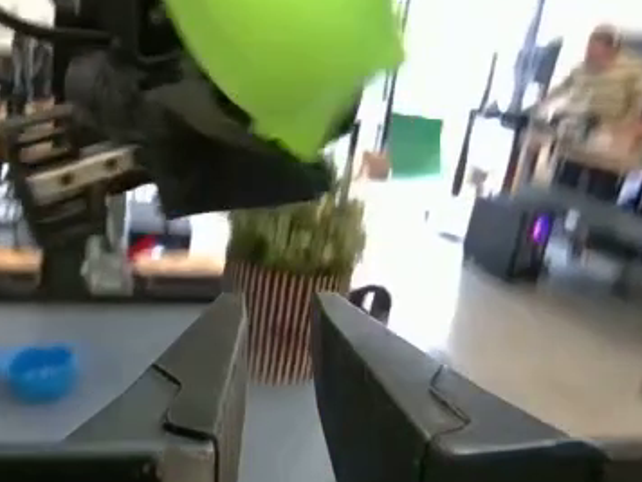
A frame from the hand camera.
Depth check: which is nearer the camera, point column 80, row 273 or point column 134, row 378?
point column 134, row 378

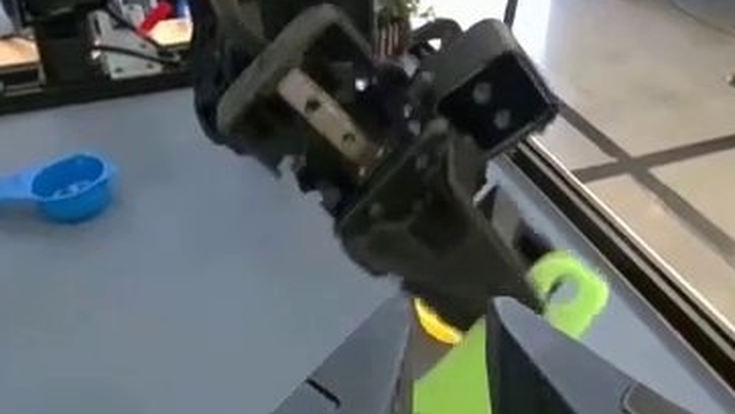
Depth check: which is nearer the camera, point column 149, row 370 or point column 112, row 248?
point column 149, row 370

